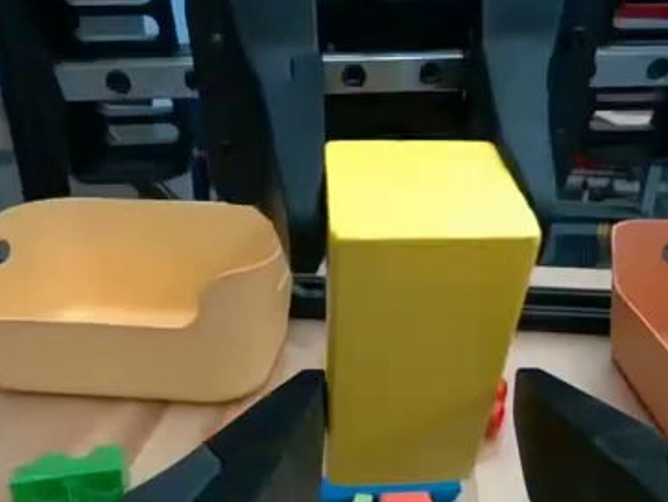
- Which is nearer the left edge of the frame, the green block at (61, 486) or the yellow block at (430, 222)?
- the green block
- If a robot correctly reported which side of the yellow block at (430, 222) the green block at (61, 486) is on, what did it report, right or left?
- left
